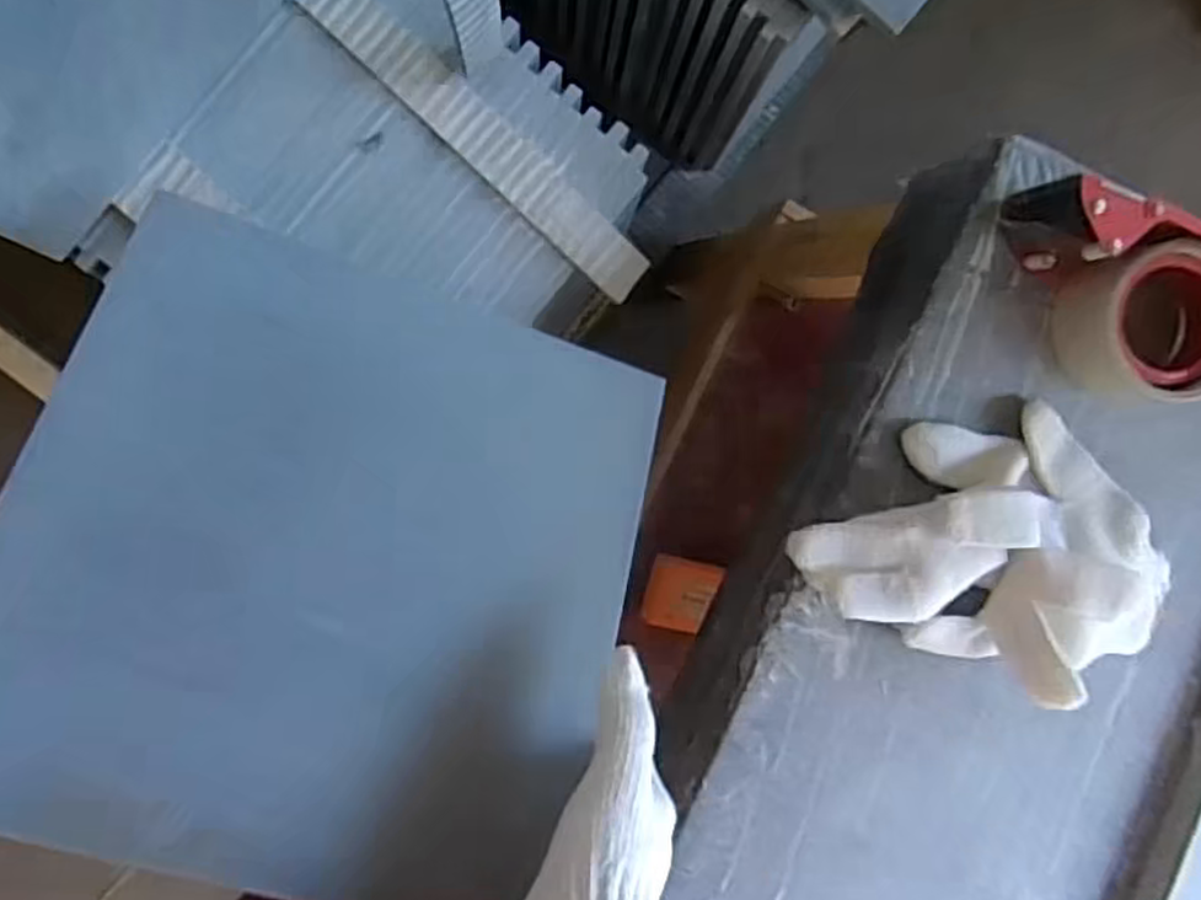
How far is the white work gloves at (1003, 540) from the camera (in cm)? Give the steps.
Edge pixels: (910, 425), (1127, 657)
Physical size ≈ 17.3 cm
Size in pixels = √((1127 - 910)² + (657 - 425)²) = 318 px
Focal length ≈ 870 px
Depth = focal length × physical size / size in pixels = 870 × 17.3 / 318 = 47.3 cm
